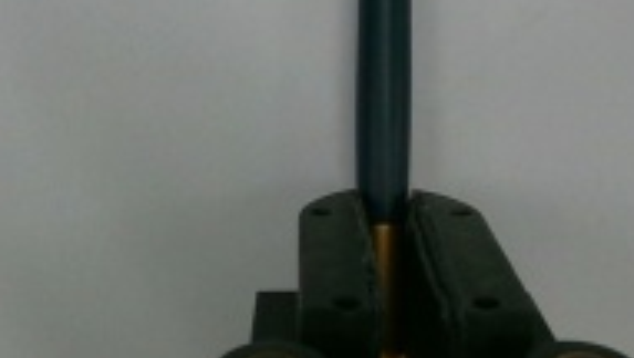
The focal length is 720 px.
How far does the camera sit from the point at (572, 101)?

0.112 metres.

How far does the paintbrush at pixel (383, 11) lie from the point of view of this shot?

0.108 metres.

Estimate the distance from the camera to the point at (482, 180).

0.112 metres.

